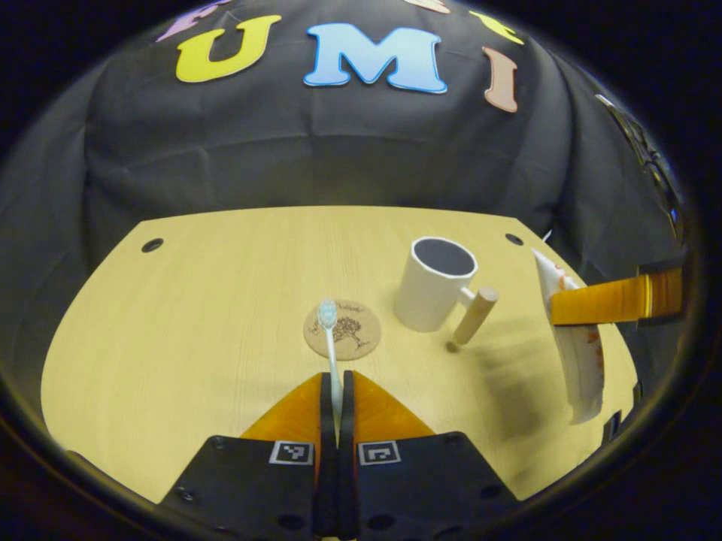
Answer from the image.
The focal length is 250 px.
> Estimate the camera's range to the point at (x=495, y=186). (Unit: centimeters)
61.7
> What's the range from the camera to the point at (x=515, y=332)? (Unit: centimeters)
31.6
> please estimate depth for the point at (x=481, y=295)
(Unit: centimeters)
22.0
> What's the 3D distance the point at (x=481, y=295) to the point at (x=495, y=186)? (Unit: centimeters)
59.0
> I need the actual distance from the point at (x=483, y=302) to the point at (x=515, y=332), not the on-screen one. (Unit: centimeters)
17.5
> how far away is the point at (x=332, y=414) from the camera in this shot
(Unit: centimeters)
9.3
> Between the point at (x=224, y=130) and the point at (x=529, y=329), which is further from where the shot was taken?
point at (x=224, y=130)
